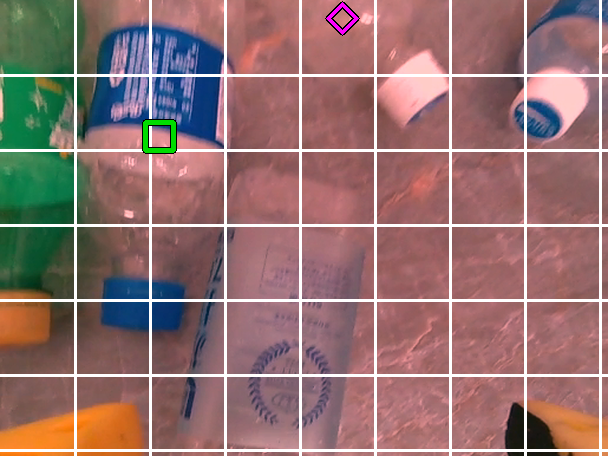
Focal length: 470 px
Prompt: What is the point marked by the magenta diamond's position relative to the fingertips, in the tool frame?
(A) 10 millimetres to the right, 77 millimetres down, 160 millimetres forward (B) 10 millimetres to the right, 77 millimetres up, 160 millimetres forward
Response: (B) 10 millimetres to the right, 77 millimetres up, 160 millimetres forward

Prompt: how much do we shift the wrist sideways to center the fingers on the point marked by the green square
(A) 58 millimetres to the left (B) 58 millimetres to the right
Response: (A) 58 millimetres to the left

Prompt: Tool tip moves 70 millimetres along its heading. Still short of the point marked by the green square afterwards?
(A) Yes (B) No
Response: (A) Yes

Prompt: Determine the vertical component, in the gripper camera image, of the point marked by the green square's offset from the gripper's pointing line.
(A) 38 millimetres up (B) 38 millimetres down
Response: (A) 38 millimetres up

